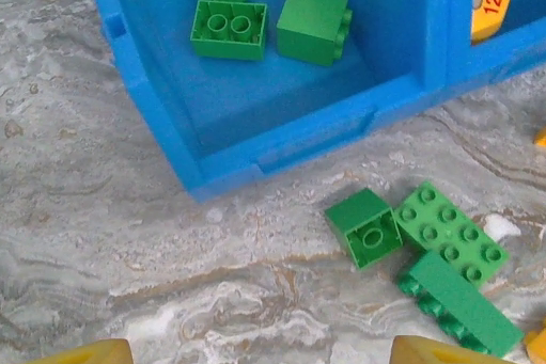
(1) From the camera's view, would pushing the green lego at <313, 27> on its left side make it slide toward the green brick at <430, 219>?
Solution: yes
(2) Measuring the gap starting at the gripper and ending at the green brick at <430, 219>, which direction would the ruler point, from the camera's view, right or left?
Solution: right
